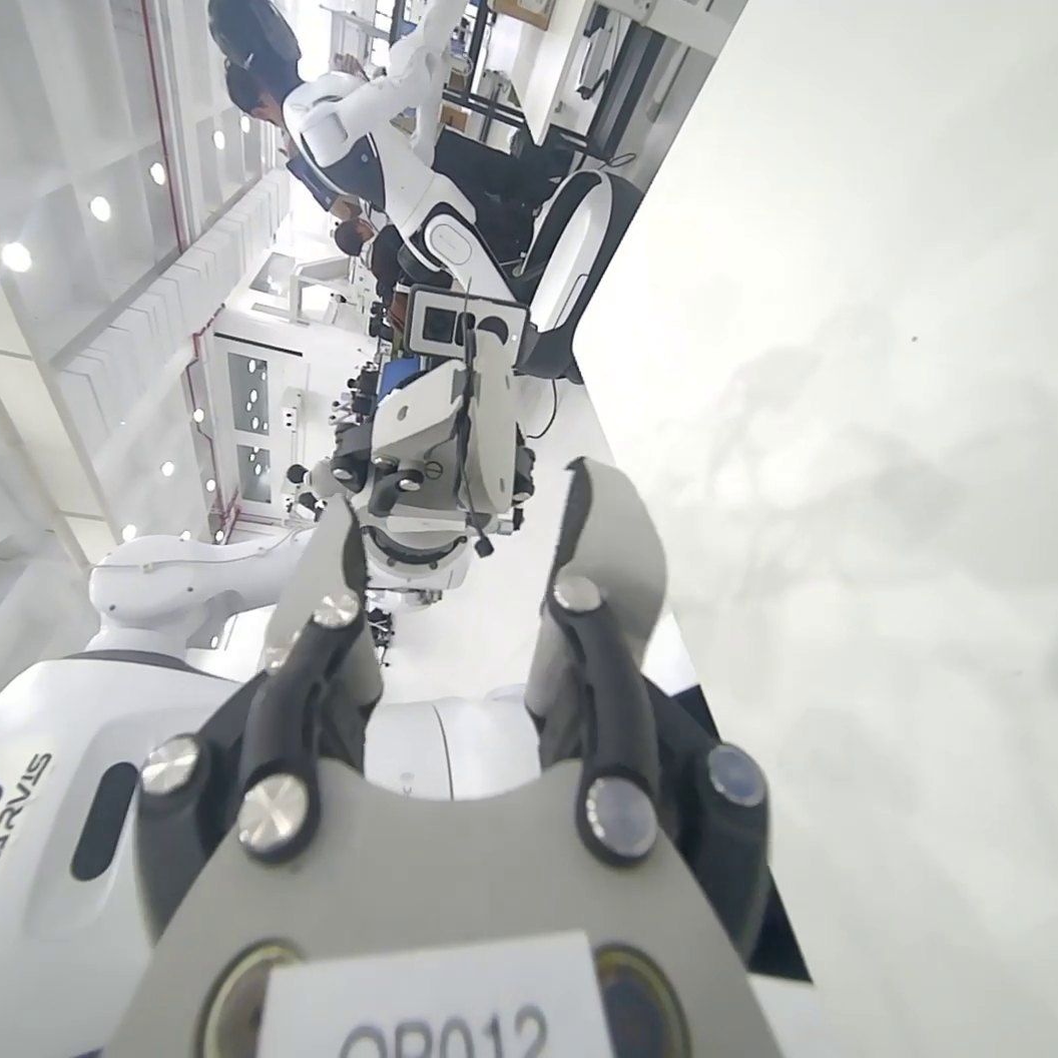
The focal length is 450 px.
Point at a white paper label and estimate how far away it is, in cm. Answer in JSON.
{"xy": [524, 997], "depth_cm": 4.3}
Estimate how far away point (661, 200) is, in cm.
40.6
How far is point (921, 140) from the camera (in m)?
0.205
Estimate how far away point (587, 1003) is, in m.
0.043
